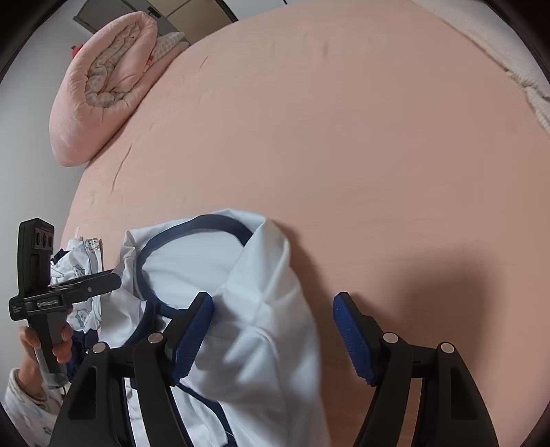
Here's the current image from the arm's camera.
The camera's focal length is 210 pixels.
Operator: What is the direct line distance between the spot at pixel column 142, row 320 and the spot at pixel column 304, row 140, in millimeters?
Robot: roughly 204mm
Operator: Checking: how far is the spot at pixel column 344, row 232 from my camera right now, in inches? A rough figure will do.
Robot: The depth is 5in.
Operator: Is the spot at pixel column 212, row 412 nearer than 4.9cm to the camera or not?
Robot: no
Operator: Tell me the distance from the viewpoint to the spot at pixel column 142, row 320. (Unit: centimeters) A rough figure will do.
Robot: Somewhere near 15cm.
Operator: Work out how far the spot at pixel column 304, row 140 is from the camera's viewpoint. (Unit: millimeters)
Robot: Somewhere near 151mm.
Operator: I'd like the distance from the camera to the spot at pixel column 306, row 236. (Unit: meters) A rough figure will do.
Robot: 0.13m or so.
